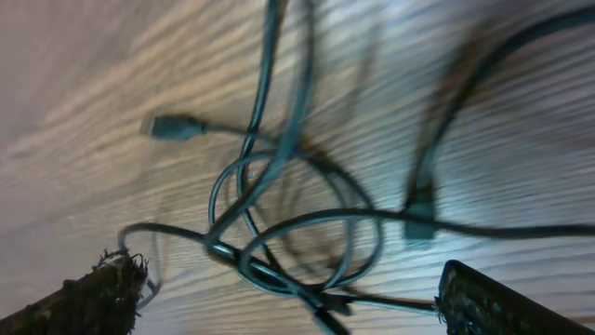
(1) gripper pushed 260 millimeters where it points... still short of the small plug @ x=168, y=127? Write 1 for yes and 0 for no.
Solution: 0
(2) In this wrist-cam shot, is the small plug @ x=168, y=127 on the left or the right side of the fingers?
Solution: left
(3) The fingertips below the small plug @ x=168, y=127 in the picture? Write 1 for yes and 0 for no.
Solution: 1
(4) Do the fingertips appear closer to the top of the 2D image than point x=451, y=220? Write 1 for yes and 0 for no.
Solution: 0
